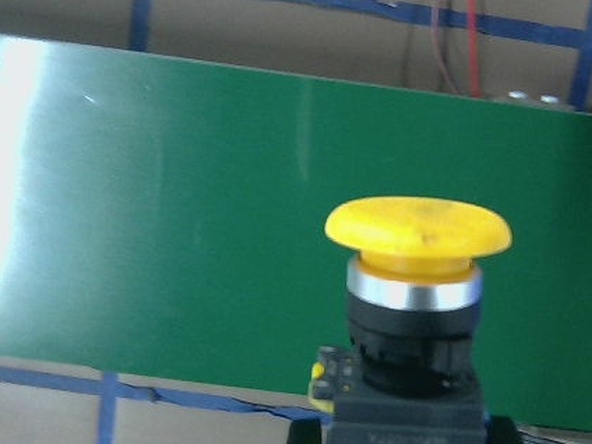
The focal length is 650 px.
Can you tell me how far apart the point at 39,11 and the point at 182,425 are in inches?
9.81

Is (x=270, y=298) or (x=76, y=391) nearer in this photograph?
(x=270, y=298)

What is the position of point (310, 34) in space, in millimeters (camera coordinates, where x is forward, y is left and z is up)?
(346, -8, 100)

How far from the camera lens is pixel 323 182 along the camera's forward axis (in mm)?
294

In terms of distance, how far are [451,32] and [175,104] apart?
0.152 metres

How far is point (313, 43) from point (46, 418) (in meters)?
0.276

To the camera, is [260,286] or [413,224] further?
[260,286]

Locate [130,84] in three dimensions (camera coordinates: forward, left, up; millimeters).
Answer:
(291, 72, 60)

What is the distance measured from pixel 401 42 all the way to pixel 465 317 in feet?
0.771

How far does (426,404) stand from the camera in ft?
0.451

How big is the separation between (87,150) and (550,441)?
0.867 ft

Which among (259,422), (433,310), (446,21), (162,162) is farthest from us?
(259,422)

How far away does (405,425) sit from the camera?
0.451 ft

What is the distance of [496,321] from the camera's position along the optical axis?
301 mm

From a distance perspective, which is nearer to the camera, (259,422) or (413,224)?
(413,224)

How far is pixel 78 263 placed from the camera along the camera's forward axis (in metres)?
0.311

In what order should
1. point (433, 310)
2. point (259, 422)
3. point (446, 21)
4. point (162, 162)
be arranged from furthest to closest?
point (259, 422), point (446, 21), point (162, 162), point (433, 310)

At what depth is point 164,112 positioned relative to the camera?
0.293 m

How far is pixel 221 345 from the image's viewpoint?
31.2 centimetres

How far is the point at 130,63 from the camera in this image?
289 mm

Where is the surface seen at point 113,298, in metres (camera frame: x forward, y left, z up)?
(0.313, 0.085, -0.036)

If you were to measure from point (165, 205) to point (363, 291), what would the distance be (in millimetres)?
177

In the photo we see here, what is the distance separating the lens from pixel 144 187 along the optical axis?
0.301 metres
